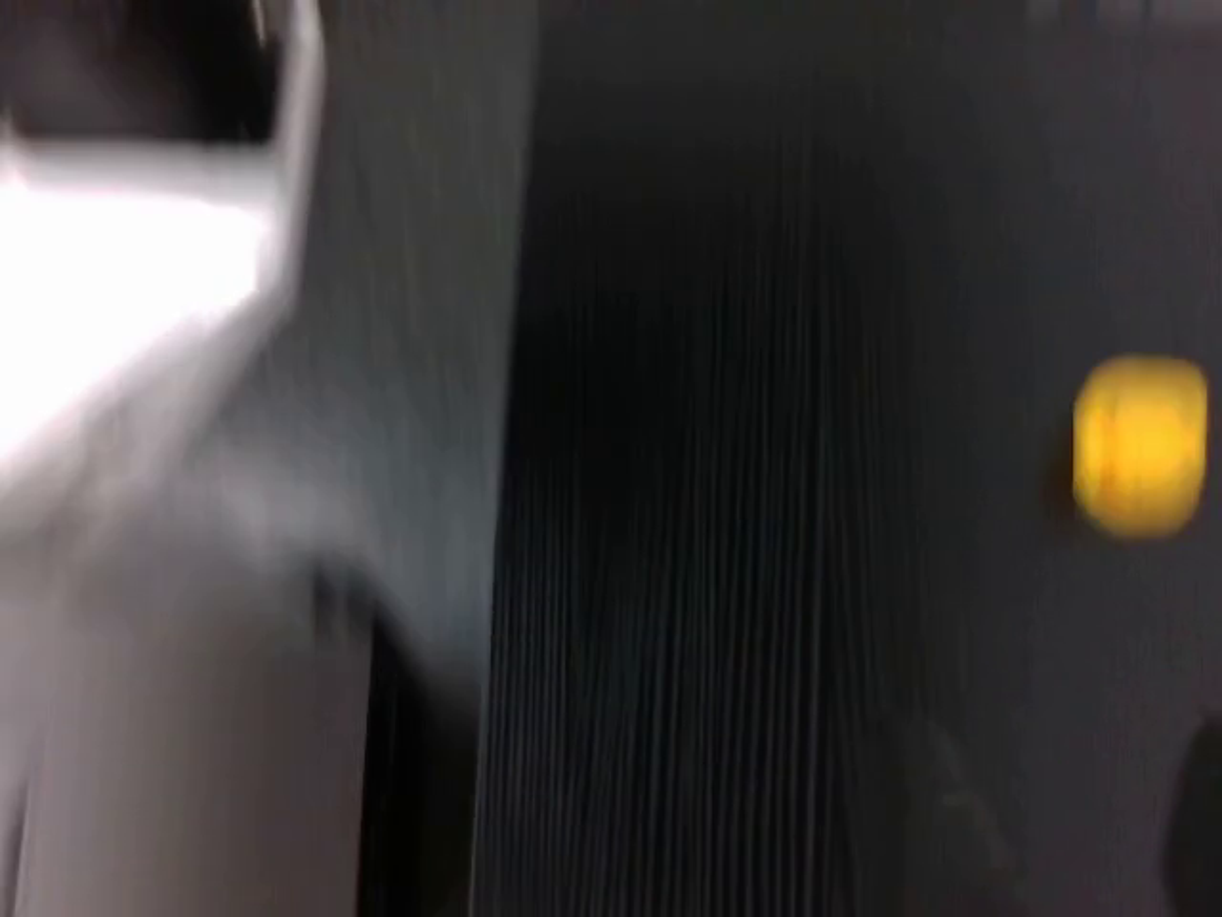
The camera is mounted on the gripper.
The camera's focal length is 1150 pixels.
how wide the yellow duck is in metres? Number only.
0.052
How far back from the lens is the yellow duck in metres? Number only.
0.465
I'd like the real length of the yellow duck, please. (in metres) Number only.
0.077
